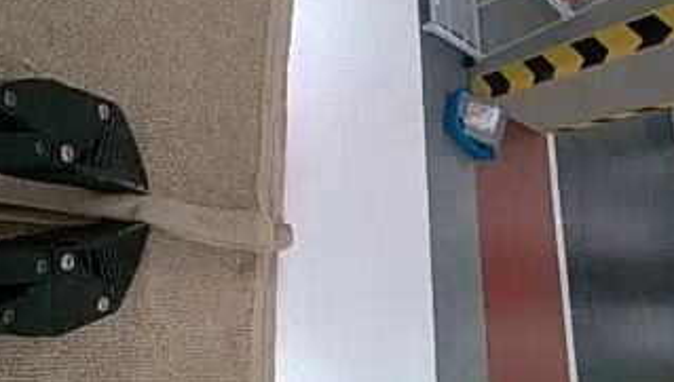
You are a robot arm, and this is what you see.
- Not the pixel distance, the real one: how far is the spot at (457, 121) from the spot at (567, 89) in feet? No need to be exact. Number only.
= 2
- From the spot at (503, 262), how far is the spot at (563, 330) in feet? No need to be exact. Number only.
= 2
- Which is farther out, the spot at (518, 279) or the spot at (634, 140)?
= spot at (634, 140)
